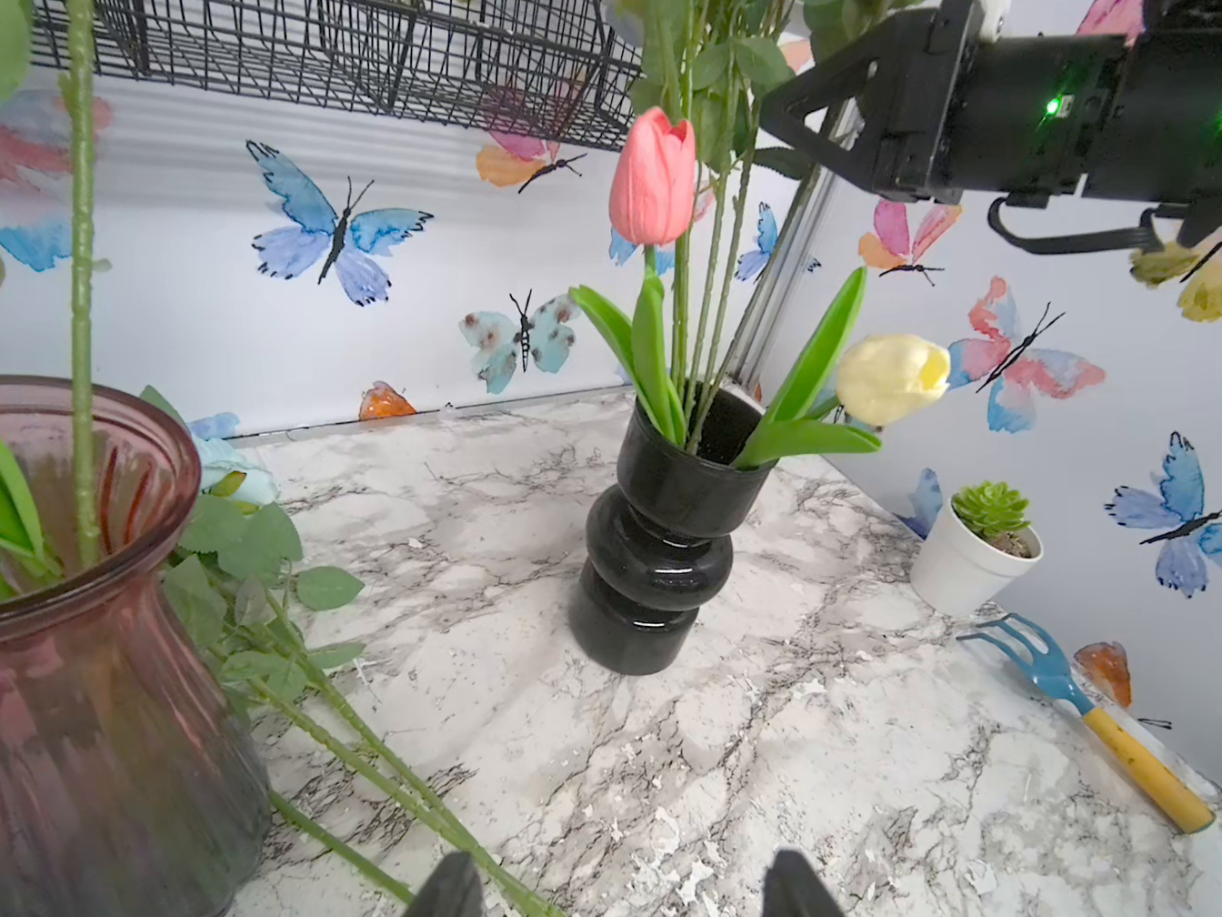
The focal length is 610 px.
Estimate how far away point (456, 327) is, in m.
0.597
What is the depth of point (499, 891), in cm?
32.4
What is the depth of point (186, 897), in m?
0.248
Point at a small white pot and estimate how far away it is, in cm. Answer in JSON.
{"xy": [958, 576], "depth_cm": 57.9}
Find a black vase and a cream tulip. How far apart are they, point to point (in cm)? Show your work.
Black vase: pixel (661, 523), depth ≈ 37.2 cm
Cream tulip: pixel (891, 378), depth ≈ 22.8 cm
Gap across the image ≈ 8.9 cm
Depth gap = 37.2 − 22.8 = 14.4 cm
Total distance = √(gap across the image² + depth gap²) = √(8.9² + 14.4²) = 16.9 cm
